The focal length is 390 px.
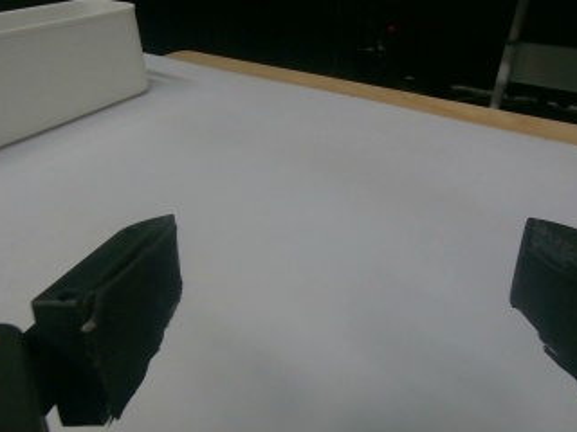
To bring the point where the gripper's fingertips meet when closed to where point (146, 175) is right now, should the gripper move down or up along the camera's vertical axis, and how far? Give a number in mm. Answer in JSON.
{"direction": "up", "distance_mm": 40}

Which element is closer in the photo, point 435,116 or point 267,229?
point 267,229

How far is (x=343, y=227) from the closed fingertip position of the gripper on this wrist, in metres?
0.155

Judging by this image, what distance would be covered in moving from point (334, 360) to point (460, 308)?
7.6 centimetres

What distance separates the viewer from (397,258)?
23.9 cm

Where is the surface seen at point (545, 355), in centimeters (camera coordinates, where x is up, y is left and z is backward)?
(-6.7, -12.3, -18.2)

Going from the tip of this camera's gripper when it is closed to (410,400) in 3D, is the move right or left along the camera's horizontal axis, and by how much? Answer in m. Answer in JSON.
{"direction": "right", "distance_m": 0.040}

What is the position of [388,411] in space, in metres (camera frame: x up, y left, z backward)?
(-0.084, -0.043, -0.167)

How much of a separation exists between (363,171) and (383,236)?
0.267ft

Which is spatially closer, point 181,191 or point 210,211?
point 210,211

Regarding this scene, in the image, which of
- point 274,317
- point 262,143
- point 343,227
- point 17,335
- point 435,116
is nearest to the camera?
point 17,335

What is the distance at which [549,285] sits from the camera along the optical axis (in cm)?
7.6

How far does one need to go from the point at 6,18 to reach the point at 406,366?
1.655ft

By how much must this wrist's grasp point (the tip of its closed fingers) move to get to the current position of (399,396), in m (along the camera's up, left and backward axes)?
(-0.074, -0.035, -0.059)

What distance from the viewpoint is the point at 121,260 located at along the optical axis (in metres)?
0.071

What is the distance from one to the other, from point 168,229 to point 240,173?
0.245 meters

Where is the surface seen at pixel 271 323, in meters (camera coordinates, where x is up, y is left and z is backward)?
(-0.056, 0.009, -0.207)

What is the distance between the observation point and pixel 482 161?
0.325m

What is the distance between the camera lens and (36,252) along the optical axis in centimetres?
26.1

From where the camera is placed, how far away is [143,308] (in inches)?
2.96

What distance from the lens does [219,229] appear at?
10.63 inches

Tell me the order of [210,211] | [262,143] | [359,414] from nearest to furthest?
1. [359,414]
2. [210,211]
3. [262,143]

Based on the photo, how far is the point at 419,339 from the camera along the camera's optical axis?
19.3 centimetres

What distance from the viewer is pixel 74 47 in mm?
394

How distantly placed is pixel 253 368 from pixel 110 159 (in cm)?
25.3

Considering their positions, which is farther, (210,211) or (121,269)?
(210,211)

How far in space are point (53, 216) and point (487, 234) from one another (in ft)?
0.998
